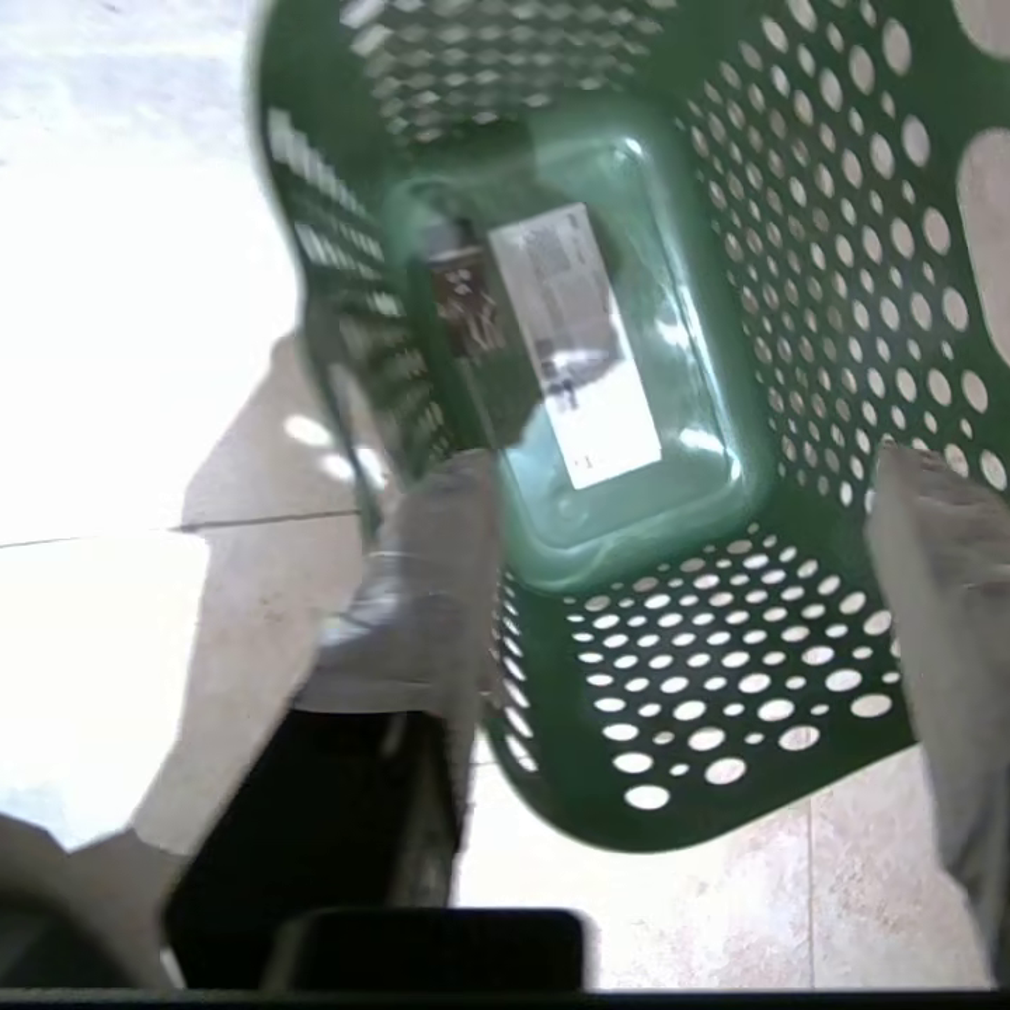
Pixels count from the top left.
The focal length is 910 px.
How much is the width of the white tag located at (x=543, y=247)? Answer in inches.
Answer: 2.8
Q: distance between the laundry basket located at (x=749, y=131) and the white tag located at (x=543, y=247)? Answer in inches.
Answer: 7.4
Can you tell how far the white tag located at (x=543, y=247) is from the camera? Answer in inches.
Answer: 26.7
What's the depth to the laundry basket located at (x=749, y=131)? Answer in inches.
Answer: 21.6
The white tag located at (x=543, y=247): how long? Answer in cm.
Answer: 20.3
